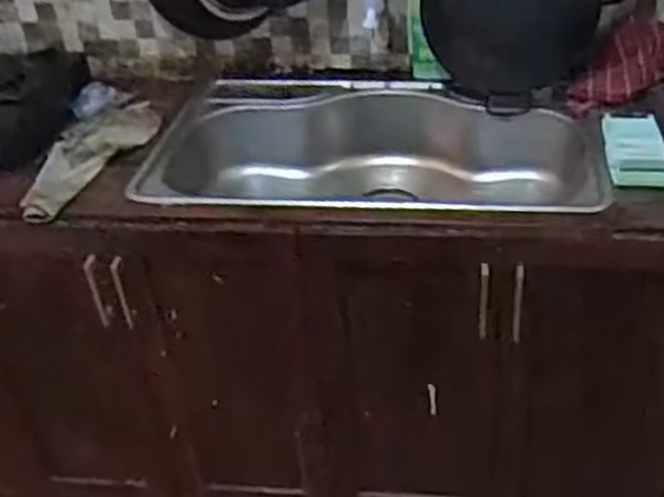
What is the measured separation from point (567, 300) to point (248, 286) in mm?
607

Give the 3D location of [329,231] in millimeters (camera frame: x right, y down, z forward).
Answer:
(-4, -32, 1536)

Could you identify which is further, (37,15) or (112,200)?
(37,15)

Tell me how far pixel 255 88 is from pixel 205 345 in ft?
1.932

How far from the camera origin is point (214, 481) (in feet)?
5.804

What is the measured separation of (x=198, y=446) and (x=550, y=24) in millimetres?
1123

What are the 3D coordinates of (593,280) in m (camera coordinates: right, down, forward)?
(0.449, 0.056, 1.386)

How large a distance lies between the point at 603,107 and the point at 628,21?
0.178 metres

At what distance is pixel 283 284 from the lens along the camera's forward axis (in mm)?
1601

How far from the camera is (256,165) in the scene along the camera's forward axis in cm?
179.6

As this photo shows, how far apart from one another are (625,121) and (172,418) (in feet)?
3.527

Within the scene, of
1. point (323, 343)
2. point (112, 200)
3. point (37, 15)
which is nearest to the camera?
point (112, 200)

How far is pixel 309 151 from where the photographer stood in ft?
5.909

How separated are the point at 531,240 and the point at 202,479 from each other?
0.914 metres

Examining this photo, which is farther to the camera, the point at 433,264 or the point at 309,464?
the point at 309,464

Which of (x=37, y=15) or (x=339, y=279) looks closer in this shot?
(x=339, y=279)

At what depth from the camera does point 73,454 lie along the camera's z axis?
182.6 cm

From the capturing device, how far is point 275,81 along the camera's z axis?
1.839 metres

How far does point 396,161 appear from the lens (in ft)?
5.585

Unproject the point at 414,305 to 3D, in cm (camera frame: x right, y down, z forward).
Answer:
(15.6, 10.8, 155.3)

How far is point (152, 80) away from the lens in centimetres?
196.6

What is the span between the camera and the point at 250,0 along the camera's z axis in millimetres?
1715

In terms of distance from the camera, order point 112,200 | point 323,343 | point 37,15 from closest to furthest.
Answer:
point 112,200, point 323,343, point 37,15
